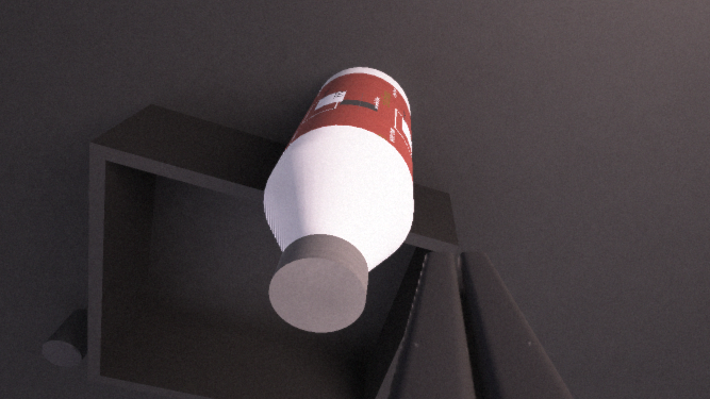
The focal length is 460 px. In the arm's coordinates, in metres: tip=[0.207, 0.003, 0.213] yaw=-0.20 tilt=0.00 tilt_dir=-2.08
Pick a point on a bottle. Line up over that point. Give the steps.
Bottle: at (340, 199)
Spot straight below the gripper: (421, 58)
Gap right in the picture ≈ -0.032 m
Gap up in the picture ≈ -0.018 m
Picture right, in the arm's axes = (cos(yaw), sin(yaw)) = (cos(-0.20), sin(-0.20)) = (0.980, -0.199)
Picture up, in the arm's axes = (-sin(yaw), cos(yaw)) = (0.199, 0.980)
Move = gap right × picture right + gap up × picture up = -0.032 × (0.980, -0.199) + (-0.018) × (0.199, 0.980) = (-0.035, -0.011) m
New position = tip + move = (0.207, 0.003) + (-0.035, -0.011) = (0.172, -0.008) m
Length of the move = √((-0.035)² + (-0.011)²) = 0.037 m
Lined up before moving (within 0.02 m)? 0.037 ≥ 0.02, so no
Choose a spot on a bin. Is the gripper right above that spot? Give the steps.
Bin: at (216, 276)
Spot straight below the gripper: (421, 58)
Gap right in the picture ≈ -0.156 m
Gap up in the picture ≈ -0.163 m
Picture right, in the arm's axes = (cos(yaw), sin(yaw)) = (cos(-0.20), sin(-0.20)) = (0.980, -0.199)
Picture up, in the arm's axes = (-sin(yaw), cos(yaw)) = (0.199, 0.980)
Move = gap right × picture right + gap up × picture up = -0.156 × (0.980, -0.199) + (-0.163) × (0.199, 0.980) = (-0.185, -0.129) m
New position = tip + move = (0.207, 0.003) + (-0.185, -0.129) = (0.022, -0.126) m
Length of the move = √((-0.185)² + (-0.129)²) = 0.226 m
Lined up (within 0.02 m)? 0.226 ≥ 0.02, so no
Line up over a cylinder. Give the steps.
Cylinder: at (68, 341)
Spot straight below the gripper: (421, 58)
Gap right in the picture ≈ -0.262 m
Gap up in the picture ≈ -0.200 m
Picture right, in the arm's axes = (cos(yaw), sin(yaw)) = (cos(-0.20), sin(-0.20)) = (0.980, -0.199)
Picture up, in the arm's axes = (-sin(yaw), cos(yaw)) = (0.199, 0.980)
Move = gap right × picture right + gap up × picture up = -0.262 × (0.980, -0.199) + (-0.200) × (0.199, 0.980) = (-0.297, -0.144) m
New position = tip + move = (0.207, 0.003) + (-0.297, -0.144) = (-0.090, -0.141) m
Length of the move = √((-0.297)² + (-0.144)²) = 0.330 m
Lined up before moving (within 0.02 m)? 0.330 ≥ 0.02, so no
